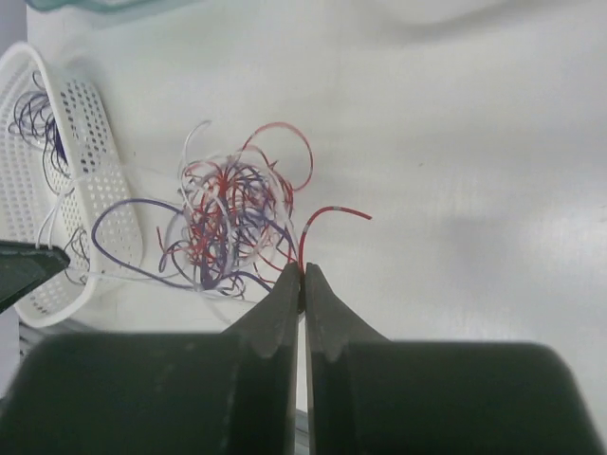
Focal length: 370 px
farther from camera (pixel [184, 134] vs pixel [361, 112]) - Pixel [184, 134].
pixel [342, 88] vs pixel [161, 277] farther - Pixel [161, 277].
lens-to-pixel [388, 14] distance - 31.6 centimeters.
